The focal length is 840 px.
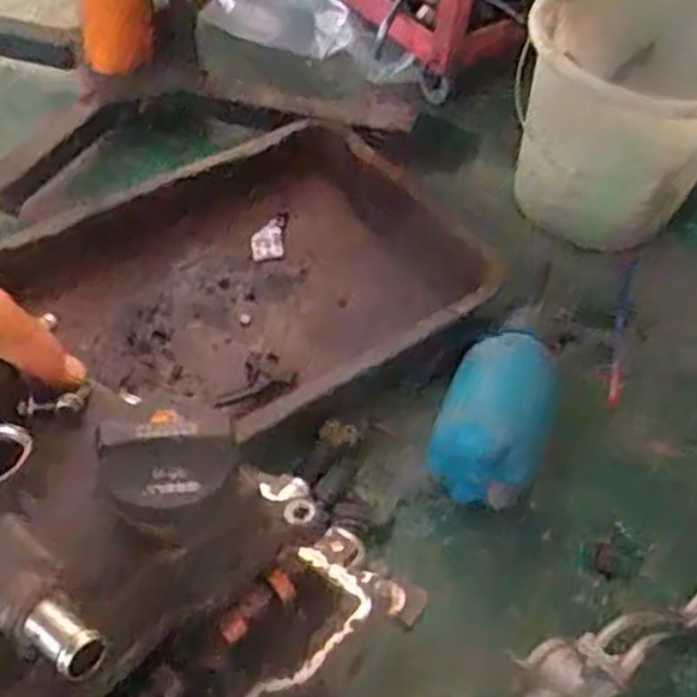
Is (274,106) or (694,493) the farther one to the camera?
(274,106)

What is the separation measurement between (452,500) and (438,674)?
201 mm

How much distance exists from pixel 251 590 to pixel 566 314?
91.3cm

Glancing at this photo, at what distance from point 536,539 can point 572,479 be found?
100mm

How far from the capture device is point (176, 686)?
0.338 m

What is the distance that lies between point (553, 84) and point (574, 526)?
58.3cm

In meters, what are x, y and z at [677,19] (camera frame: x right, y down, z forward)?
(0.494, -0.495, 1.303)

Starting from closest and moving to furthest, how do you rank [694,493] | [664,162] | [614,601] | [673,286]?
1. [614,601]
2. [694,493]
3. [664,162]
4. [673,286]

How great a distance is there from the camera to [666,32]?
1323 millimetres

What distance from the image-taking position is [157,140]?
4.403 ft

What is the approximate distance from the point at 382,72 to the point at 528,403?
2.501 feet

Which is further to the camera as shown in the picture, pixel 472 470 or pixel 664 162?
pixel 664 162

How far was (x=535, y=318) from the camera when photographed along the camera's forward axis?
117.4cm

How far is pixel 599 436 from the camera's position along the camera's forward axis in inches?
42.03

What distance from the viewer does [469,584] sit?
3.064ft

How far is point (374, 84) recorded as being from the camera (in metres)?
1.522

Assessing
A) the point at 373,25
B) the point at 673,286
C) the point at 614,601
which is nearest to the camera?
the point at 614,601

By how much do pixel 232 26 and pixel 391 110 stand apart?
0.497m

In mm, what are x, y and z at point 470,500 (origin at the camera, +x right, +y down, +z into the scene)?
(143, 179, 990)

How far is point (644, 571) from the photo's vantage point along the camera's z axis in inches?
37.19

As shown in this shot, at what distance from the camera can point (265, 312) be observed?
3.974 ft

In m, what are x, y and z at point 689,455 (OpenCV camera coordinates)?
(0.431, 0.136, 1.082)

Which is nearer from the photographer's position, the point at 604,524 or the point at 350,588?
the point at 350,588
